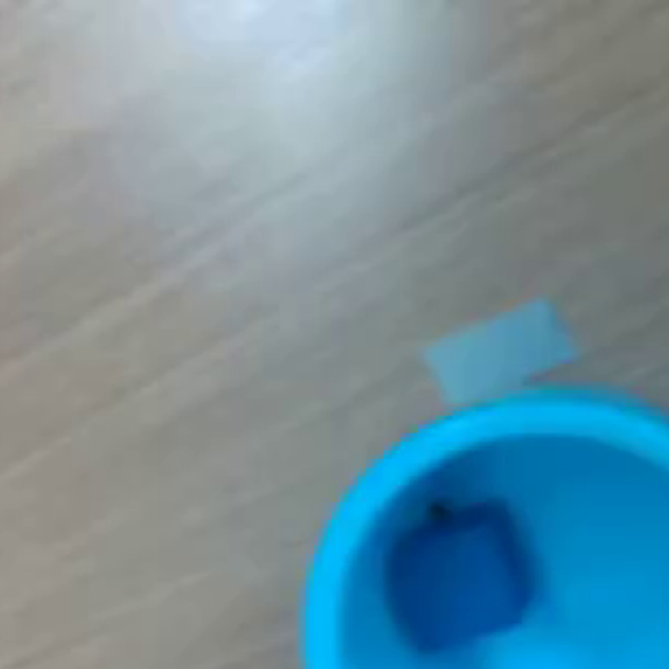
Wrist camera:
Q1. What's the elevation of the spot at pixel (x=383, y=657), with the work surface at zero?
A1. 4.8 cm

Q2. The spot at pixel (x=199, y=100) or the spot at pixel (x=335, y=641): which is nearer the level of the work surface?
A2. the spot at pixel (x=199, y=100)

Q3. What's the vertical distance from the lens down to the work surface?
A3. 31.4 cm

